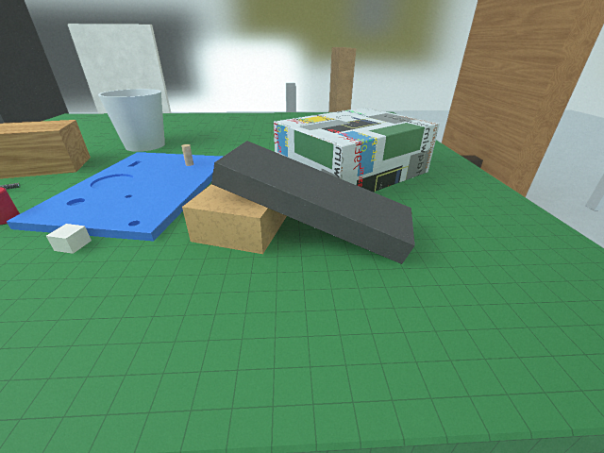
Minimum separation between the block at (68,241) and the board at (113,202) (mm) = 5
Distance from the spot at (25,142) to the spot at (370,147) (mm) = 418
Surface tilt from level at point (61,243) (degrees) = 90
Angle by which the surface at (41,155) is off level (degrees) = 90
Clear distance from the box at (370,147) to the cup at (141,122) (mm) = 210
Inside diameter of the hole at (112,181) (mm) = 46
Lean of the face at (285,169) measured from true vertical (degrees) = 73
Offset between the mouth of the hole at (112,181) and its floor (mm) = 3
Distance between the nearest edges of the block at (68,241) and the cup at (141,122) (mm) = 246
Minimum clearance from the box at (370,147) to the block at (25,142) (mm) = 268
